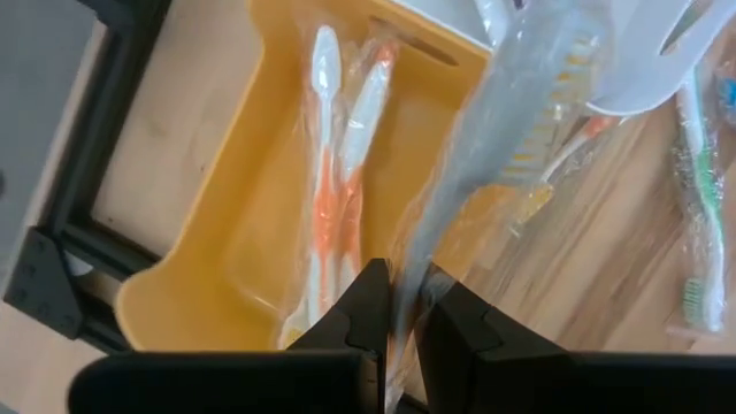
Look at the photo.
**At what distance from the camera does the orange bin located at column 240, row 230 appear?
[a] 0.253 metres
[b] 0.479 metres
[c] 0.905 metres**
a

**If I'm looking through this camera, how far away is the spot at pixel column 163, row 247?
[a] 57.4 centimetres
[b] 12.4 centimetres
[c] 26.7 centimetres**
c

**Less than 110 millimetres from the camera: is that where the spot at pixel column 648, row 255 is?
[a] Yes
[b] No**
b

